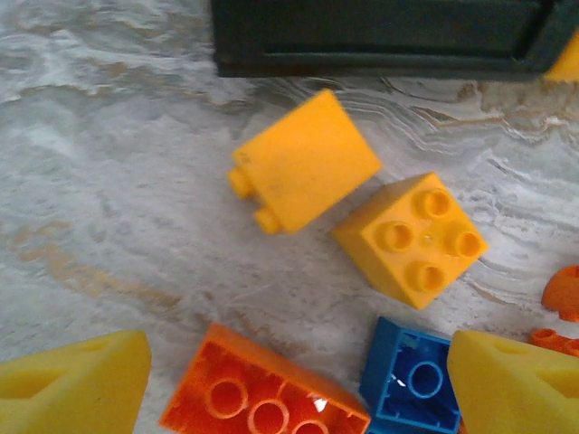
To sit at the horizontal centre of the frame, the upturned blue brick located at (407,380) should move left.
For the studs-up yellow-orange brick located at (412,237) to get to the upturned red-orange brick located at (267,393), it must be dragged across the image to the left.
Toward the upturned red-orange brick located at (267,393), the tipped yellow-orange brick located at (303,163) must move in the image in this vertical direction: down.
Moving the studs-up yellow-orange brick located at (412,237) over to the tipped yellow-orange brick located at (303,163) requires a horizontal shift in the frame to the left.
